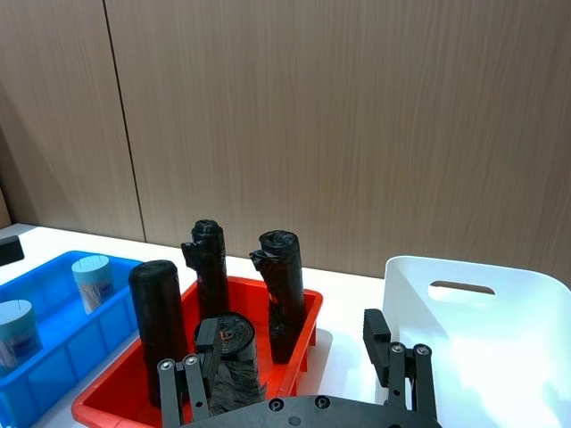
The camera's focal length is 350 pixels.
the point at (562, 210) to the point at (138, 319) straight line (m): 0.575
point-to-point distance the point at (525, 414)–the point at (372, 180) (m): 0.352
far object the point at (138, 319) vs the point at (238, 156): point at (238, 156)
